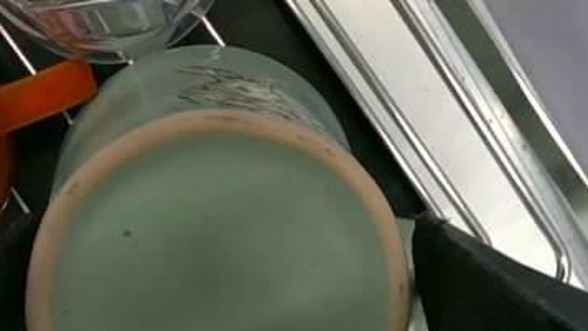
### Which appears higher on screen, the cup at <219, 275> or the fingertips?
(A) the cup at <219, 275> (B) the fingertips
B

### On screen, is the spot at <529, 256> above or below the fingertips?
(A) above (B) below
B

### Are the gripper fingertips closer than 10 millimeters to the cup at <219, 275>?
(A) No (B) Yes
A

